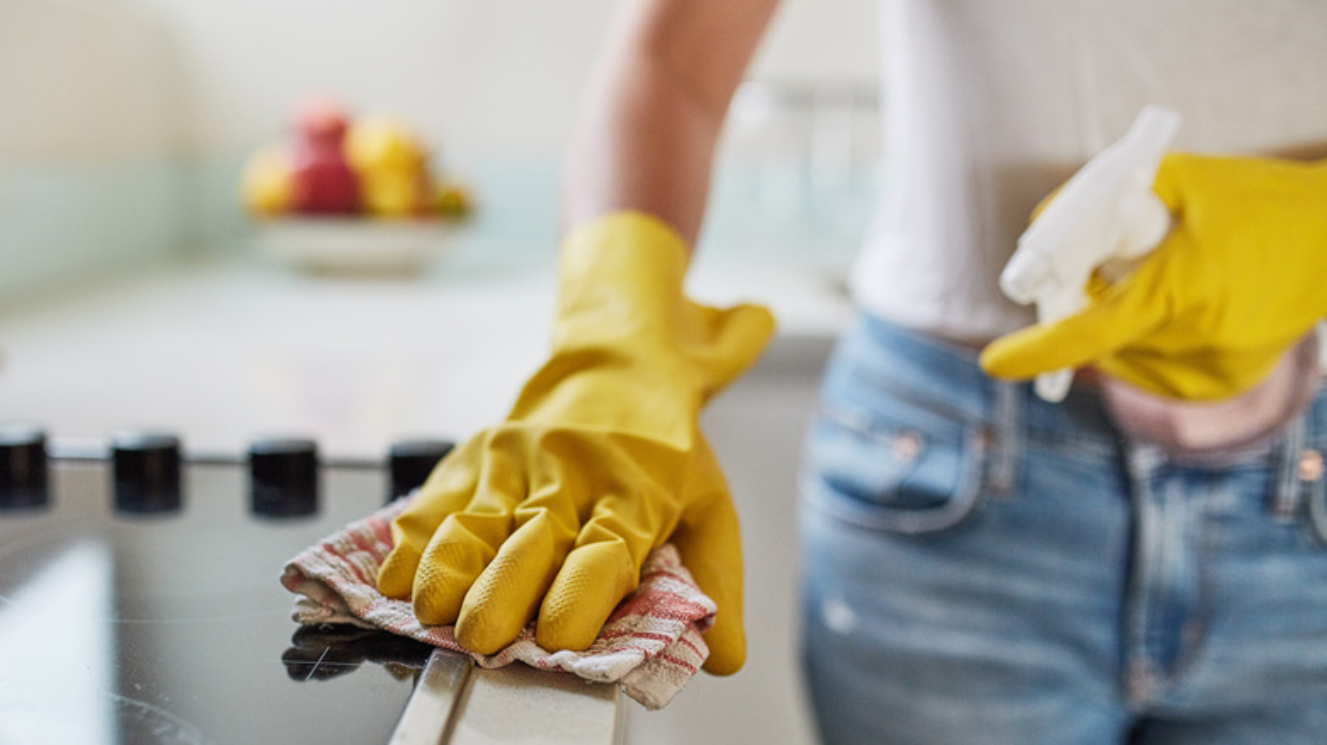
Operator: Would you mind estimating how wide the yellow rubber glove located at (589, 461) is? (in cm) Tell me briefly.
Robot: 13.0 cm, roughly.
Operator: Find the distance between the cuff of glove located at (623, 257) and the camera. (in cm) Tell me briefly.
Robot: Close to 100.4 cm.
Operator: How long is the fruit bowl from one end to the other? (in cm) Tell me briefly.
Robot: Around 23.3 cm long.
